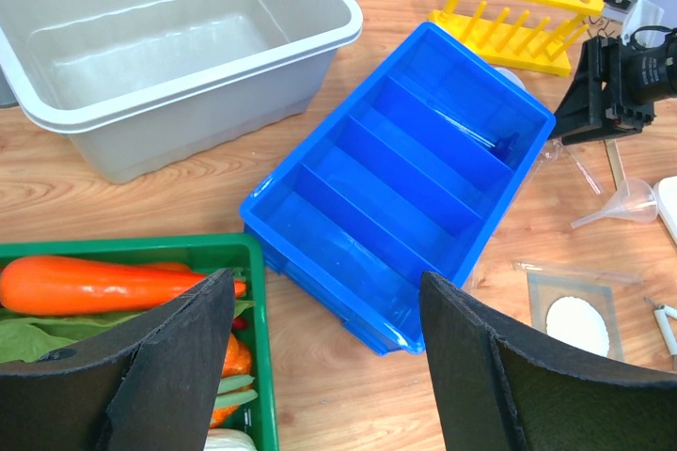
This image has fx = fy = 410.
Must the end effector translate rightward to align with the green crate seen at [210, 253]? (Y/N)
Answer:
N
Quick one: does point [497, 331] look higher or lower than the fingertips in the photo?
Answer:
Lower
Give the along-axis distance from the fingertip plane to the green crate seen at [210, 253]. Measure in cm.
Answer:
13.2 centimeters
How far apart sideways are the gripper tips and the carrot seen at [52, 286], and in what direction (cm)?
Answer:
Left 20.0 centimeters
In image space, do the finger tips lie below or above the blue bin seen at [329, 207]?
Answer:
Below
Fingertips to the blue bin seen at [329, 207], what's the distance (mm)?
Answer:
281 millimeters
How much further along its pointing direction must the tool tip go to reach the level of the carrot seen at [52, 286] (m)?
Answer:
0.070 meters
